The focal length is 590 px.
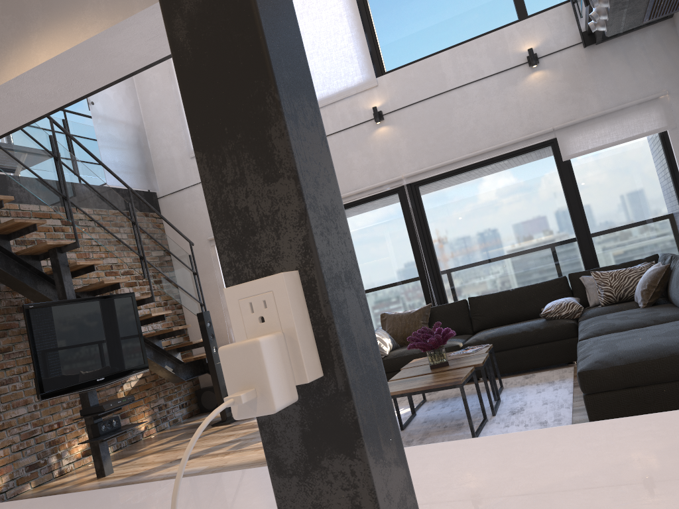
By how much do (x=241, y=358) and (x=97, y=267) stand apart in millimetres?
6619

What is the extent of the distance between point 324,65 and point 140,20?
4.76m

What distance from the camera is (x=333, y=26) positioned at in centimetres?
678

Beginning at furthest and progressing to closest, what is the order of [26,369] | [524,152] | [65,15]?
[524,152]
[26,369]
[65,15]

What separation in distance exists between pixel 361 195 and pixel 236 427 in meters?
2.86

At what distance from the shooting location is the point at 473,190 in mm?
6338

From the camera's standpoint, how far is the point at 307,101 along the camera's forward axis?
23.2 inches

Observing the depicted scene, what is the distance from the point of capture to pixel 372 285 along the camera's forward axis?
22.3 feet

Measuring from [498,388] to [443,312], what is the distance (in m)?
1.41

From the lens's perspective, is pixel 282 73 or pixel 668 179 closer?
pixel 282 73

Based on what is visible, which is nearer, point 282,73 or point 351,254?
point 282,73

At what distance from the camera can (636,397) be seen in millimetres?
2834

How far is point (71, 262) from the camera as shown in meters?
6.23

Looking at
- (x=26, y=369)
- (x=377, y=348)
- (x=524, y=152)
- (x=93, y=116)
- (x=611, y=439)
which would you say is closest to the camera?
(x=377, y=348)

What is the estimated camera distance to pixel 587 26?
5566mm

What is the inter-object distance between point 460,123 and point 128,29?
178 inches

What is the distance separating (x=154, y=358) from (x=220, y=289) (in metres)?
1.43

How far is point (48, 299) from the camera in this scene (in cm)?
522

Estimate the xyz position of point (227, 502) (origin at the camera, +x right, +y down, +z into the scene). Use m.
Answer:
(-0.17, 0.37, 0.90)

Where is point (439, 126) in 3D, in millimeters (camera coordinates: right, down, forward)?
(1081, -1480, 6366)

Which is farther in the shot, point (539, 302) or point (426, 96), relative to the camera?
point (426, 96)

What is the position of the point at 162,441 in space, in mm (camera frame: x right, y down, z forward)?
(-1827, 1837, 6080)

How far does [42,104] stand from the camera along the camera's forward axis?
9.25ft
